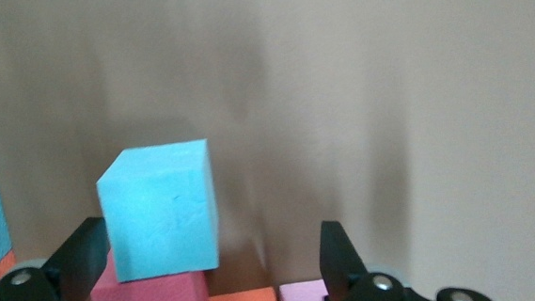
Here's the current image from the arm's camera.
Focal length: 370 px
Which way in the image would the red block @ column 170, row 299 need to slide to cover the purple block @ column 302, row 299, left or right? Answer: Right.
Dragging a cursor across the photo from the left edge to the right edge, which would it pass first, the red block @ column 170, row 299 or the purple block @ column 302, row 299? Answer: The red block.
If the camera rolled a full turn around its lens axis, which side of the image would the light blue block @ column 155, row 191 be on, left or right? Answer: Left.
